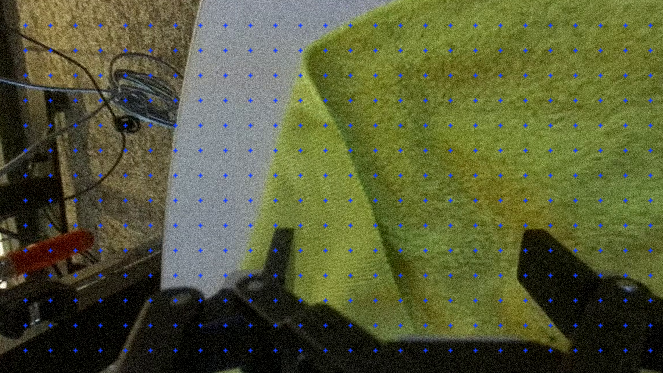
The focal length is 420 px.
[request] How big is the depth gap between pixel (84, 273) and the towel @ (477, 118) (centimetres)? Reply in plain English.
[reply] Roughly 17.4 centimetres farther from the camera.
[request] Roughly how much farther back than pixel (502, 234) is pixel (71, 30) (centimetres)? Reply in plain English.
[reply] By about 101.7 centimetres.
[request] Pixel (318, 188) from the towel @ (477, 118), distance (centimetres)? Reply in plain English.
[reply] It comes to 7.6 centimetres.
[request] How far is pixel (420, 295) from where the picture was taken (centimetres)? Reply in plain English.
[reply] About 19.3 centimetres.
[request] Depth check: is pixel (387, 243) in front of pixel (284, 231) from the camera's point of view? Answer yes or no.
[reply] no
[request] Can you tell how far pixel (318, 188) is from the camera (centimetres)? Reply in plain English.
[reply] Pixel (318, 188) sits about 19.7 centimetres away.
